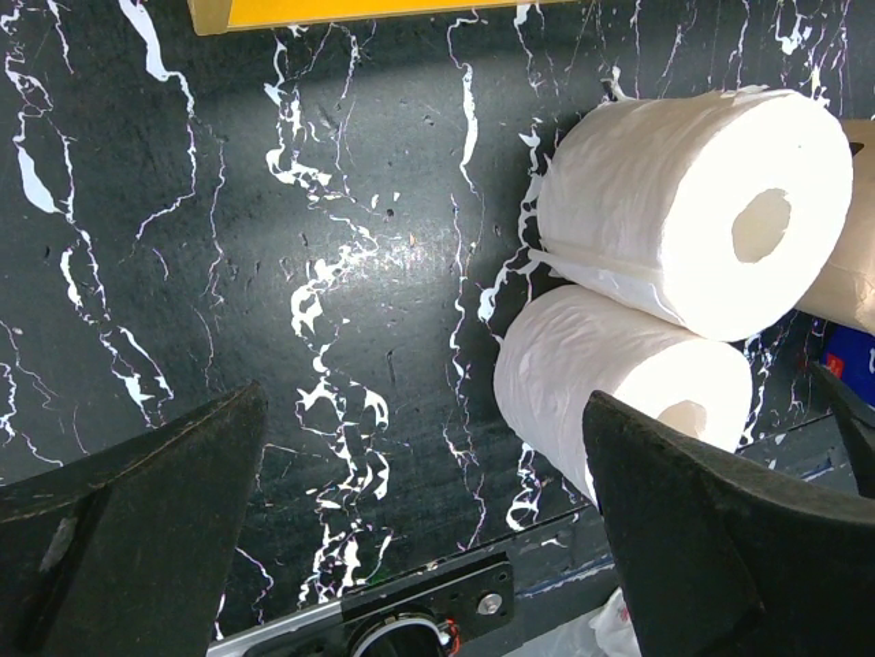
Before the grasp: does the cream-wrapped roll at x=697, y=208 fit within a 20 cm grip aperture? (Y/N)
Y
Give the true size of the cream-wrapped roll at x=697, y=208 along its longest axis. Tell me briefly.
About 14.0 cm, I think.
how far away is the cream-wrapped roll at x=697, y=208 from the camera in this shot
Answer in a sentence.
It's roughly 22.0 cm from the lens.
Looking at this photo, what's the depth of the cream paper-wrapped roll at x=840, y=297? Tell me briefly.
Roughly 28.4 cm.
